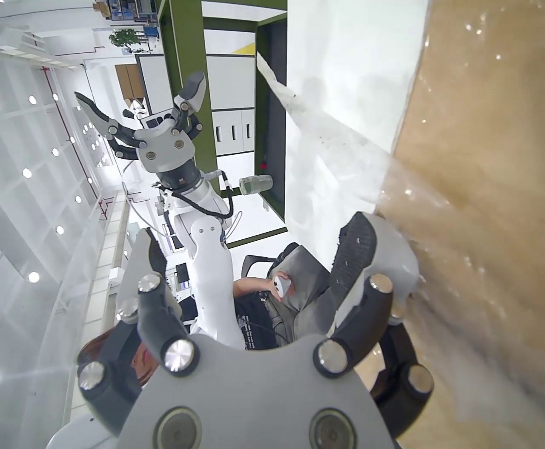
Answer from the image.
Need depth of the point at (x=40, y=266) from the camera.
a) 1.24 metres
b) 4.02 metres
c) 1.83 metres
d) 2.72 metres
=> b
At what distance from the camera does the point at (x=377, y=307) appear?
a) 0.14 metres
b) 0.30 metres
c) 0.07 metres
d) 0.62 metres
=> c
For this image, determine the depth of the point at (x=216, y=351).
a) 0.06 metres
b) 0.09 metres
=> a
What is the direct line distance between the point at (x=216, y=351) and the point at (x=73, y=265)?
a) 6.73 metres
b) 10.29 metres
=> a
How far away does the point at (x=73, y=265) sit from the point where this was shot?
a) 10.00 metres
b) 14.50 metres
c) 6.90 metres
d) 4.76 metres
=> d
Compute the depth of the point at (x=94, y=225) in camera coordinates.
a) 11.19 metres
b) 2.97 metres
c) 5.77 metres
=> c
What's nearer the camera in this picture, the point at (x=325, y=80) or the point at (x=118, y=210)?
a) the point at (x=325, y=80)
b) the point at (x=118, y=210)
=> a
